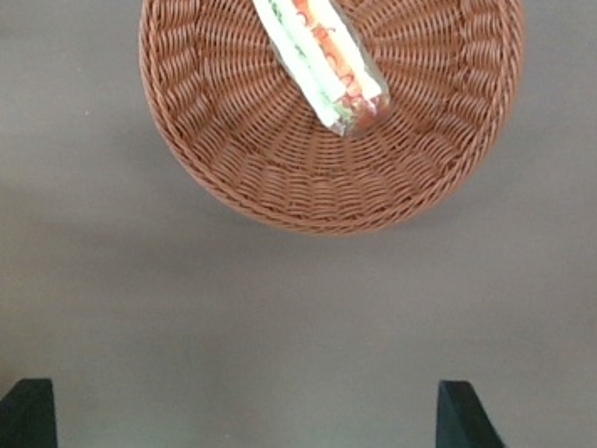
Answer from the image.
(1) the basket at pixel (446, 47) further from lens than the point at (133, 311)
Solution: No
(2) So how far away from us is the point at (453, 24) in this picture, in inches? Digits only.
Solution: 20.3
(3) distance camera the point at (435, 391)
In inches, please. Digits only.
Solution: 25.9
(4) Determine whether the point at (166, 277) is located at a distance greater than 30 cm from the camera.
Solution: Yes
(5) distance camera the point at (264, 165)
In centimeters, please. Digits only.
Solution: 56.6
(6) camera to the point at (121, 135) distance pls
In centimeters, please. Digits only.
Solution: 57.6
